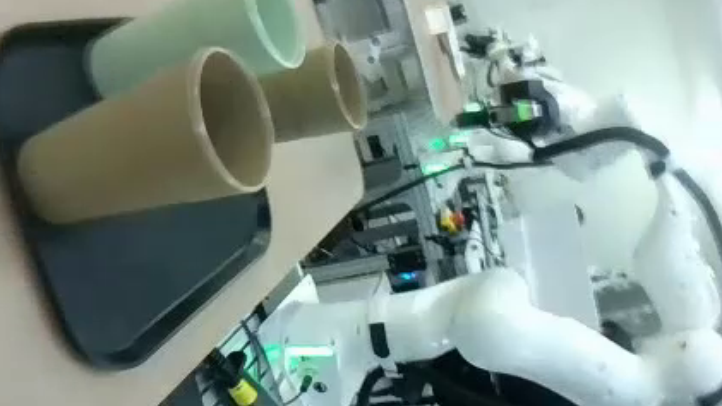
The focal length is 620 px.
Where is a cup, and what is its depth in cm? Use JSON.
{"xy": [189, 137], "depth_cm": 31.1}
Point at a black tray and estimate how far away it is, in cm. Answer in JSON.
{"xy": [127, 278], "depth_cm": 46.5}
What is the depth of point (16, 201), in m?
0.370
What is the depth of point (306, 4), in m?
0.976
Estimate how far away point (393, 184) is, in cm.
252.2
